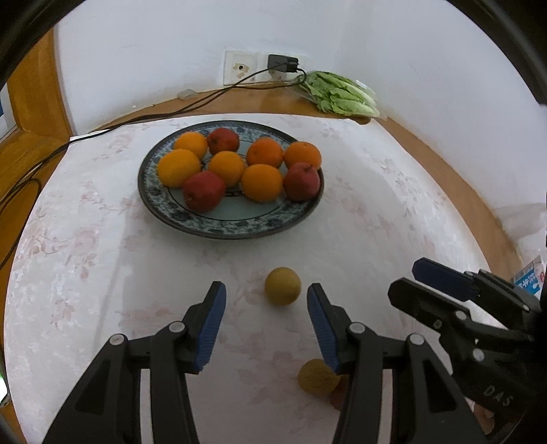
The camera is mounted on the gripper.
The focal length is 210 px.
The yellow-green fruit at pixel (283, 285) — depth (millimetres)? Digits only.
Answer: 124
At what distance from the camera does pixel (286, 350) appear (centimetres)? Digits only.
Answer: 11.6
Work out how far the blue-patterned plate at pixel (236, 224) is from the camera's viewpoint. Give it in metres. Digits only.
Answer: 0.157
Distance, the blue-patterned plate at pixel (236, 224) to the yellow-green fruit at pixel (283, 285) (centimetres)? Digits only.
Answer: 6.0
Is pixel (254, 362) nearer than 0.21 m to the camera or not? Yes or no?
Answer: Yes
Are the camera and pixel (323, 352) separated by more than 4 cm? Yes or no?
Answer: Yes
